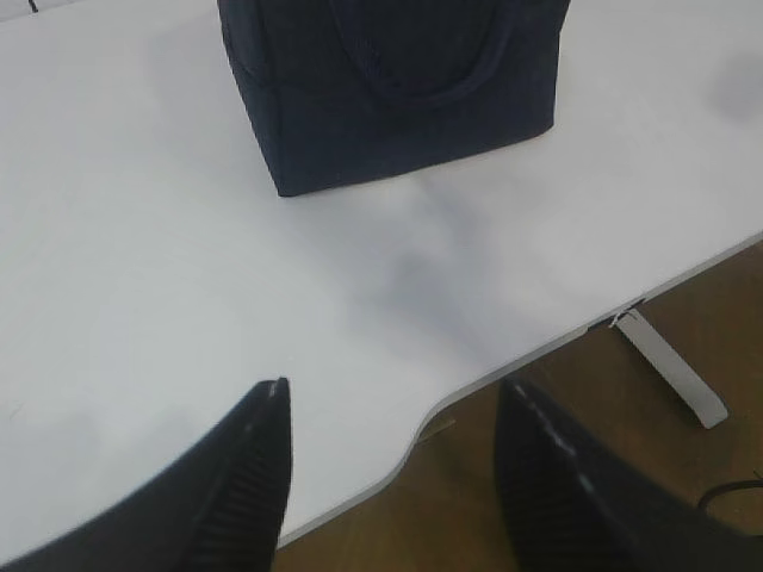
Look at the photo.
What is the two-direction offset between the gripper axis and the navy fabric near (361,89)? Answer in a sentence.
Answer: The alignment correction needed for the navy fabric near (361,89) in the end effector's frame is 2.0 cm to the left and 4.8 cm up.
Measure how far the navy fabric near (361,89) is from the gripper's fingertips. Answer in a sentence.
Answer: Measured from the fingertips, the navy fabric near (361,89) is 31.8 cm away.
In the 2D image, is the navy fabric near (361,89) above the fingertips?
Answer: Yes.
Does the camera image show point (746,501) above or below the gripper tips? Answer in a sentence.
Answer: In the camera image, point (746,501) is below the gripper tips.
